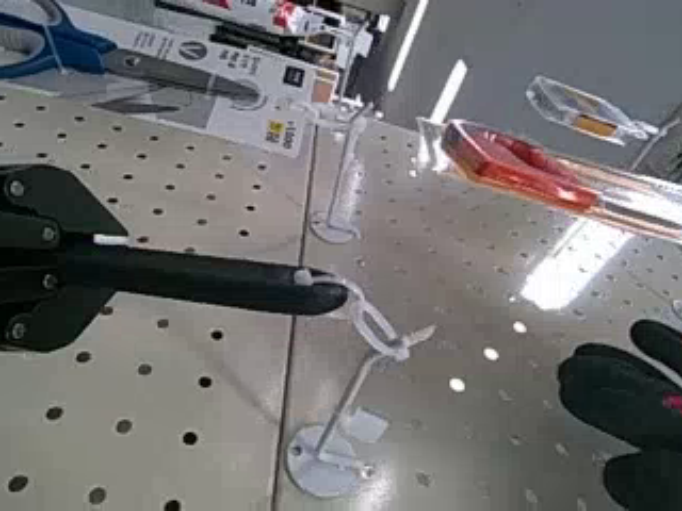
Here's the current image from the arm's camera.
- d(point (x=497, y=392), point (x=580, y=71)) (cm): 190.9
- measured distance point (x=86, y=339) to point (x=220, y=71) (cm): 16.8
- distance from camera to point (x=86, y=339) (cm): 21.6
- straight-line distance point (x=504, y=439) to point (x=542, y=30) (cm): 192.3
- point (x=542, y=30) camera distance (cm): 178.2
